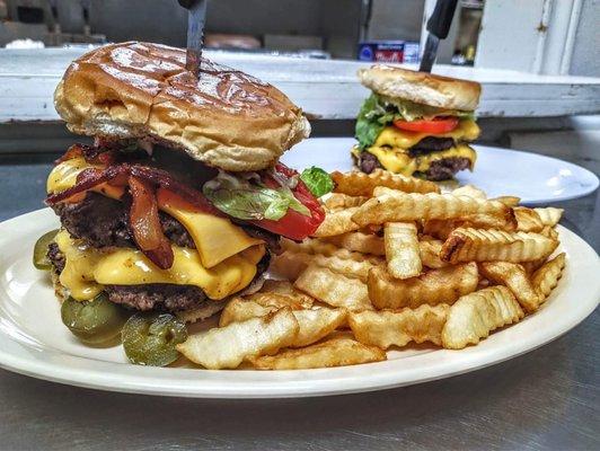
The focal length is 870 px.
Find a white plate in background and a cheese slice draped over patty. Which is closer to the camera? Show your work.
White plate in background: pixel (485, 174), depth ≈ 77.2 cm
Cheese slice draped over patty: pixel (195, 222), depth ≈ 40.5 cm
Depths: 40.5 < 77.2
Closer: cheese slice draped over patty
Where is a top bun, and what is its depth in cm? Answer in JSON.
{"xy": [178, 105], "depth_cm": 39.9}
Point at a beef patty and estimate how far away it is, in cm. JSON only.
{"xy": [153, 292], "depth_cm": 41.4}
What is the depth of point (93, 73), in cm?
40.8
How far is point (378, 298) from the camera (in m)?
0.415
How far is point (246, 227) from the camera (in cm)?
42.6
